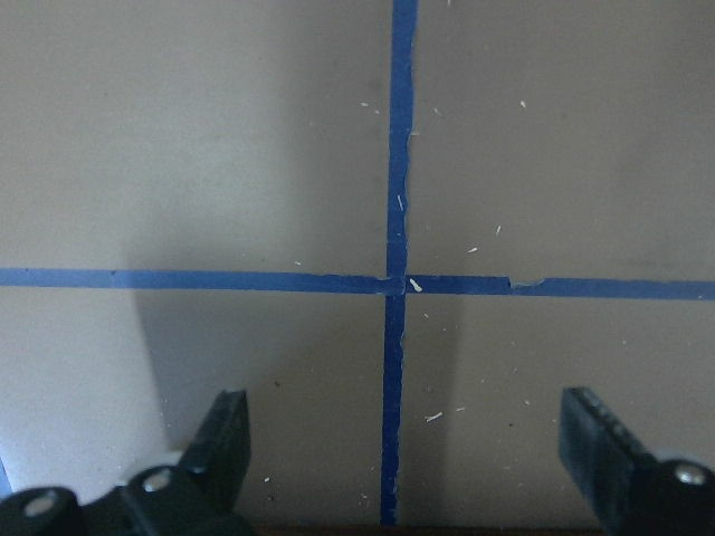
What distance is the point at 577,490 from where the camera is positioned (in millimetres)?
297

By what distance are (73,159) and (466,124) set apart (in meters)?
0.179

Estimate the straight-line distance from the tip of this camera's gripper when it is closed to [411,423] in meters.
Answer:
0.135

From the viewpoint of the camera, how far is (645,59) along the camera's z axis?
21.0 cm

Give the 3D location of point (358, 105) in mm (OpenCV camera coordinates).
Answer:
(-4, -69, 224)

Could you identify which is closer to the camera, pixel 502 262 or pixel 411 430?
pixel 502 262

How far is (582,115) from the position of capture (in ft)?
0.721

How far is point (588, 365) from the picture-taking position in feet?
0.870

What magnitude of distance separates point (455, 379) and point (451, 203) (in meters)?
0.094

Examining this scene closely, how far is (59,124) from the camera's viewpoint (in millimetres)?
234

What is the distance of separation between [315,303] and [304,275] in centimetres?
1.6

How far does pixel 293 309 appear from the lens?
26.3 cm

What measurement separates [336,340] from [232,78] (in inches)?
5.24

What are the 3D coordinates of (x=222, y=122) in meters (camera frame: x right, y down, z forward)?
(-0.063, -0.063, 0.230)

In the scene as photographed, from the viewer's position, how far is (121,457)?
30.6 centimetres

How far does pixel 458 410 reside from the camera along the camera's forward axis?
280mm

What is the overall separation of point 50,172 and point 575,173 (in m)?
0.240

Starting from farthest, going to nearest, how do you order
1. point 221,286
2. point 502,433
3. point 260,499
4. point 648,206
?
point 260,499 > point 502,433 > point 221,286 > point 648,206

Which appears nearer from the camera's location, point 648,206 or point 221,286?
point 648,206

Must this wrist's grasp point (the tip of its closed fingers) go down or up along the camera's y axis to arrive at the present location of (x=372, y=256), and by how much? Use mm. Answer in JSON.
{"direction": "up", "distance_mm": 43}

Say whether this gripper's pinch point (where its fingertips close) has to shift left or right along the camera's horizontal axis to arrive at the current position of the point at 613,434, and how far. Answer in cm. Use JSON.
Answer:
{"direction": "right", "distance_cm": 4.2}

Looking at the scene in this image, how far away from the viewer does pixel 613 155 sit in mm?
225

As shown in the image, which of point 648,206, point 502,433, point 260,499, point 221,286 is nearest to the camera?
point 648,206

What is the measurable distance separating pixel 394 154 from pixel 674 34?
4.73 inches

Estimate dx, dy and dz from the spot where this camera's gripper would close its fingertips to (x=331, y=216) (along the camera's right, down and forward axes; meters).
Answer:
(-0.028, -0.062, 0.084)

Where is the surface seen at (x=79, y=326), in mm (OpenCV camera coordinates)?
(-151, 32, 274)

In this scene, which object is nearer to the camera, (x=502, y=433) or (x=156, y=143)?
(x=156, y=143)
